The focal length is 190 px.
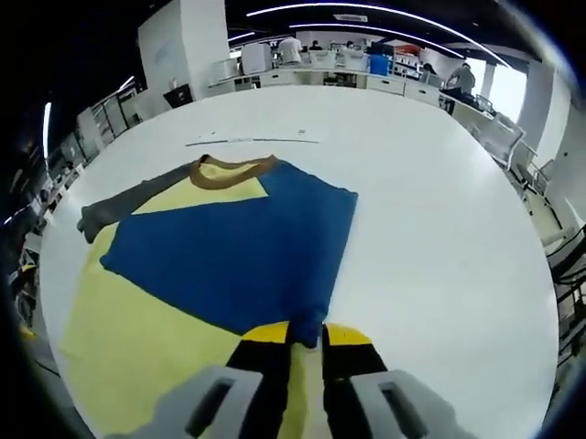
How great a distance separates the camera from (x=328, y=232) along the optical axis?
0.16 metres

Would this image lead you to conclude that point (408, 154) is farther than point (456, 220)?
Yes

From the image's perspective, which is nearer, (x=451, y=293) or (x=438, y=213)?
(x=451, y=293)

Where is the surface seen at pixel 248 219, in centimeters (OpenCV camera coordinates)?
(-5.2, -1.4, 17.7)

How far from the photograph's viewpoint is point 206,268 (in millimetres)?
146

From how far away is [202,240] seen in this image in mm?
164

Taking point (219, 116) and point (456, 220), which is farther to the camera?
point (219, 116)

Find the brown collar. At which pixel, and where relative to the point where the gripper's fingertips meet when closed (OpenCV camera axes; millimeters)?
(233, 169), offset (-104, -141, 111)

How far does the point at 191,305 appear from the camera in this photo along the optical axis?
0.13 meters

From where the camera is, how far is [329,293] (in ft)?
0.43

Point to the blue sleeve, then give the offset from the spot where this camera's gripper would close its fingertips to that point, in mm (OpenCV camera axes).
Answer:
[247,256], offset (-56, -37, 24)

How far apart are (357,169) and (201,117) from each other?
1.811 ft

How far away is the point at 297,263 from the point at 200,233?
0.335 feet

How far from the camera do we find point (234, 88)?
7.151 feet

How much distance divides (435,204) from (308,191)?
15.4cm

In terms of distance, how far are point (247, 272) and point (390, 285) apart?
11.3 cm

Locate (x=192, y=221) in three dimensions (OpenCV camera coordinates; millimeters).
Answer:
(-116, -12, 180)

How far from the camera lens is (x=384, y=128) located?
33.0cm

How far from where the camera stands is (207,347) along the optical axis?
11.1 cm
